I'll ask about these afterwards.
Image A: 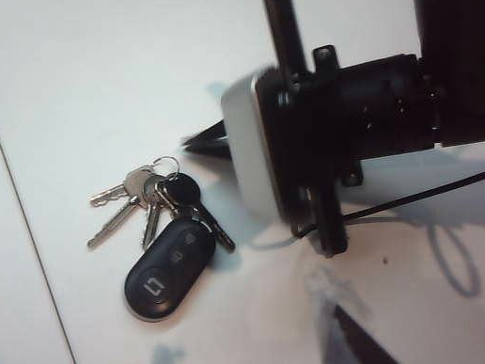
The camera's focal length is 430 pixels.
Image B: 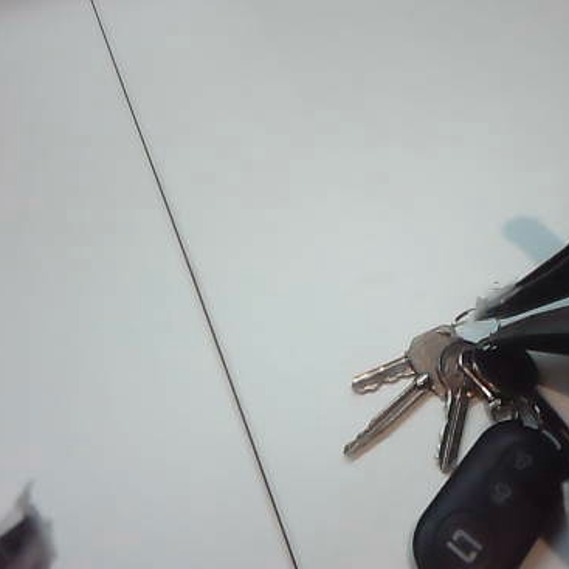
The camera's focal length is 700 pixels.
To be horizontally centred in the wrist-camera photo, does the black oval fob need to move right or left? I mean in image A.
right

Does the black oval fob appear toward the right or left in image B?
right

